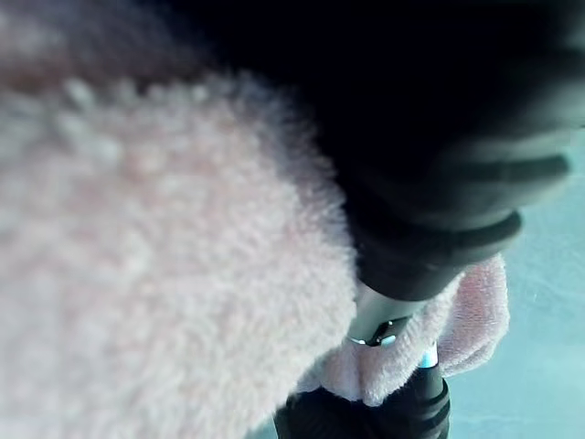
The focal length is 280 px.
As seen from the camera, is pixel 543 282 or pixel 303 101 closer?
pixel 303 101

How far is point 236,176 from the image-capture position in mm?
62

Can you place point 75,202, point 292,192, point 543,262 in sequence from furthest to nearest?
point 543,262, point 292,192, point 75,202

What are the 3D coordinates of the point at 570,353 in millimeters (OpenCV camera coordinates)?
(263, 121, 265)

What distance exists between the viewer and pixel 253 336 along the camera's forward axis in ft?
0.222

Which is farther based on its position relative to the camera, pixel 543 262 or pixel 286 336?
pixel 543 262

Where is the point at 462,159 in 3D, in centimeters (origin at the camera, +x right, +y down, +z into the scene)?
(3.5, -1.5, 6.0)

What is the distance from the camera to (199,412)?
0.202 feet

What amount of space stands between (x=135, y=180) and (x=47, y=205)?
1.3 cm

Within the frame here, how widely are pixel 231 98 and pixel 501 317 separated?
133mm

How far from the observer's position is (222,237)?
0.199ft

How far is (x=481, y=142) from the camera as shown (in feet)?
0.191

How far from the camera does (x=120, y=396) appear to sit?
0.053 metres

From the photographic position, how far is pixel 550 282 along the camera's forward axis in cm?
24.5

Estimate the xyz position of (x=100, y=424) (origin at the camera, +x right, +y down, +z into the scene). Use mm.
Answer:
(-38, 37, 52)

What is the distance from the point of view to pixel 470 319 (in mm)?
118

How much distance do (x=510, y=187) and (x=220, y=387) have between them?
82 millimetres

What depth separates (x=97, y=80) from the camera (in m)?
0.048

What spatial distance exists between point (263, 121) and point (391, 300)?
0.063m

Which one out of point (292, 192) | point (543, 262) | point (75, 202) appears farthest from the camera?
point (543, 262)

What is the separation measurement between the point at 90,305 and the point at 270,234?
0.120ft

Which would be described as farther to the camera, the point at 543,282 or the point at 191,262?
the point at 543,282
